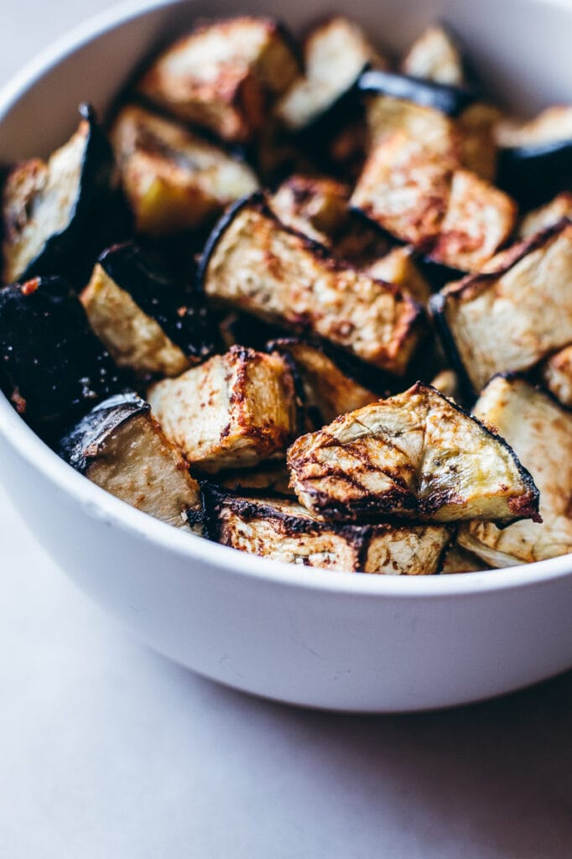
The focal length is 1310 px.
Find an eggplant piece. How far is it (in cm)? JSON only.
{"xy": [320, 538], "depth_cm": 21.2}
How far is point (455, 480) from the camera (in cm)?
21.6
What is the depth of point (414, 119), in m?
0.278
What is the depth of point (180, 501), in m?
0.220
